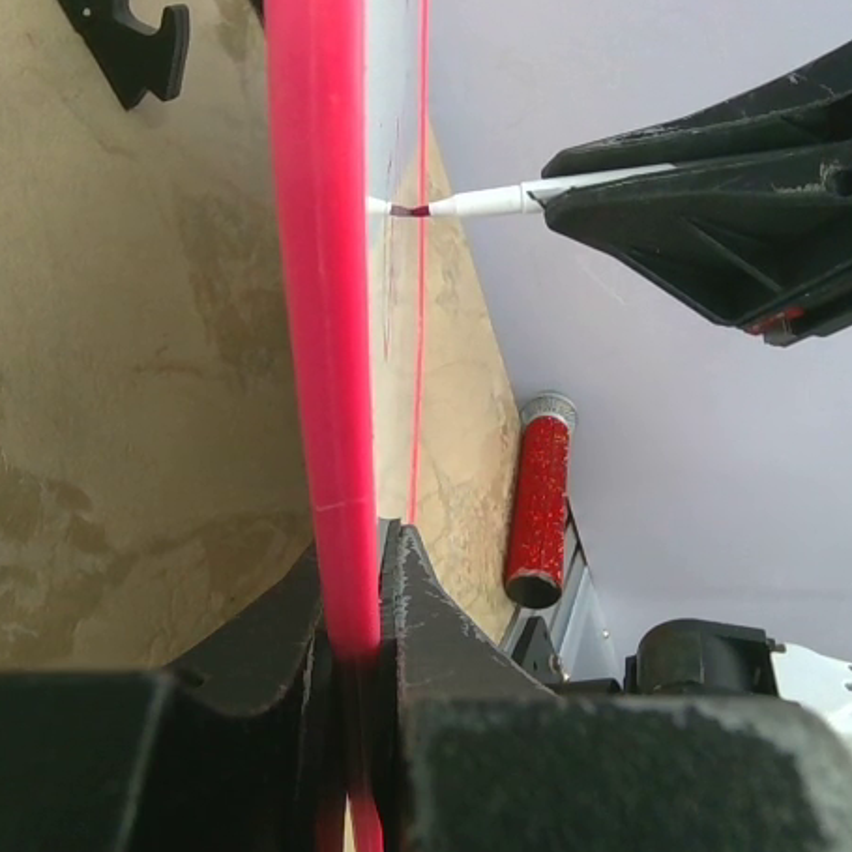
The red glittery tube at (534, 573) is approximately four centimetres in width.
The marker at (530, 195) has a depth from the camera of twenty-two centimetres.
